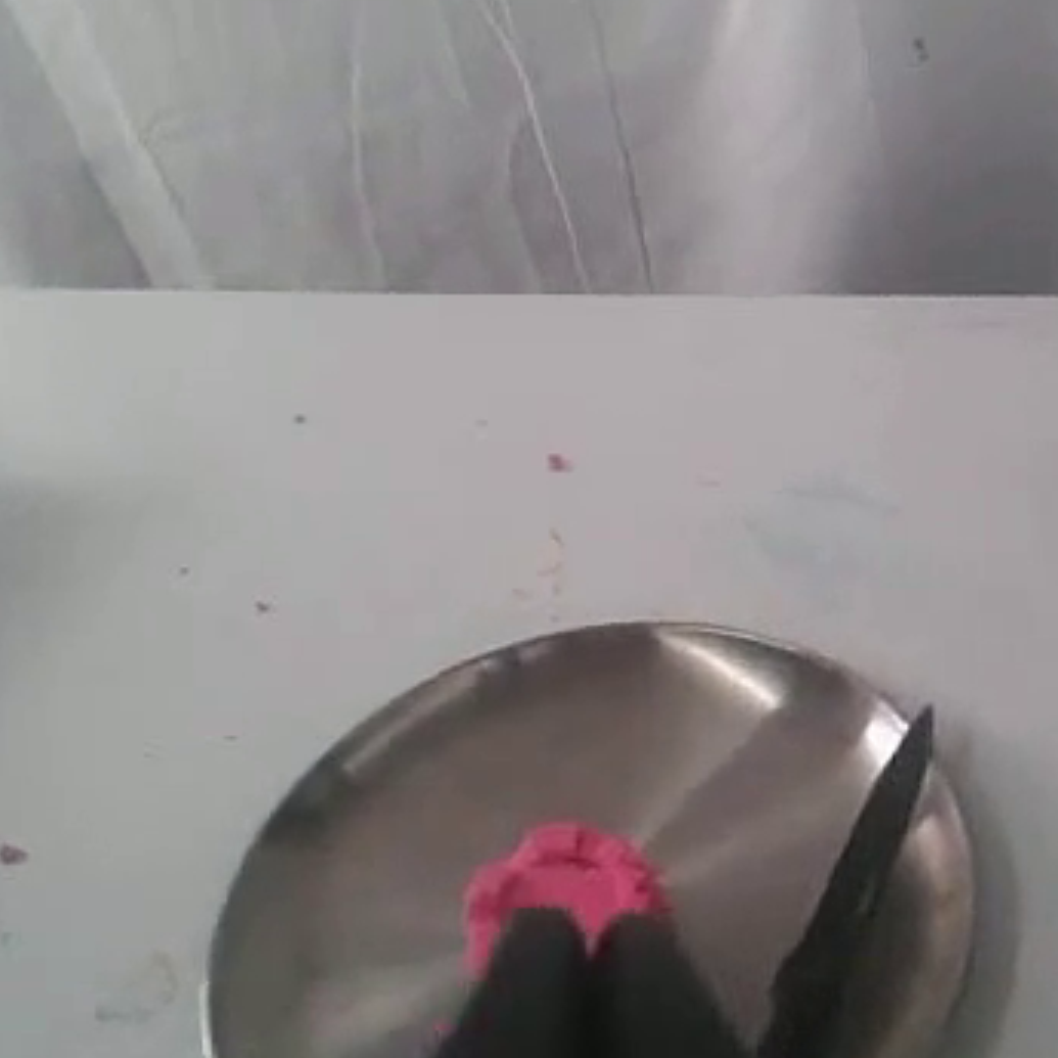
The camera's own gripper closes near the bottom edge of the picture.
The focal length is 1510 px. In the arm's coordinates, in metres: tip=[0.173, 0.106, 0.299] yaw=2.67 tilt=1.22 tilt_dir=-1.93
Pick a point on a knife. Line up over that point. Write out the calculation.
Knife: at (854, 887)
Going straight down, the gripper lands: below the image
Offset right in the image: about 0.008 m
Offset up in the image: about 0.253 m
Image right, in the arm's axes = (cos(yaw), sin(yaw)) = (cos(2.67), sin(2.67)) = (-0.891, 0.454)
Image up, in the arm's axes = (-sin(yaw), cos(yaw)) = (-0.454, -0.891)
Move = offset right * image right + offset up * image up = 0.008 * (-0.891, 0.454) + 0.253 * (-0.454, -0.891) = (-0.122, -0.222) m
Goal = tip + move = (0.173, 0.106) + (-0.122, -0.222) = (0.051, -0.116) m
Distance to move = sqrt((-0.122)^2 + (-0.222)^2) = 0.253 m
Lined up before moving (within 0.02 m)? 0.253 >= 0.02, so no
